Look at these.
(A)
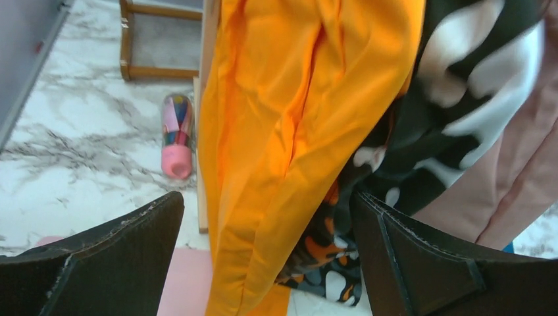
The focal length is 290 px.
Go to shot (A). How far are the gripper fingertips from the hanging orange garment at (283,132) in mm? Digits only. 35
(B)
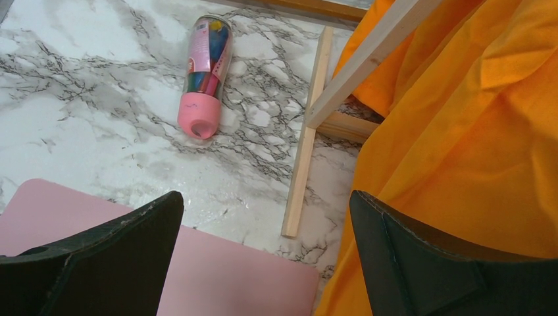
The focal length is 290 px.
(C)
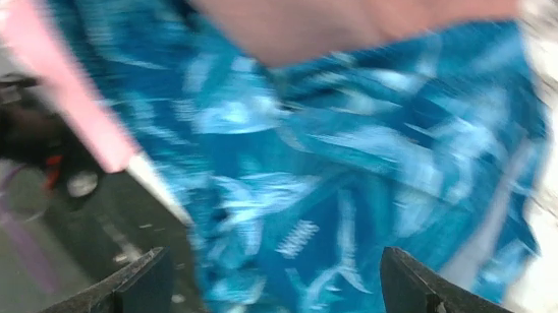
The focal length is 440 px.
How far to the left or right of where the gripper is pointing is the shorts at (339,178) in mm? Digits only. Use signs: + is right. +31
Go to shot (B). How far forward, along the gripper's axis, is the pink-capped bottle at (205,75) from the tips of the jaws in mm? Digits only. 179
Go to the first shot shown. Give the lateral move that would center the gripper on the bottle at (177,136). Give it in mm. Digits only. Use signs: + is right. -143
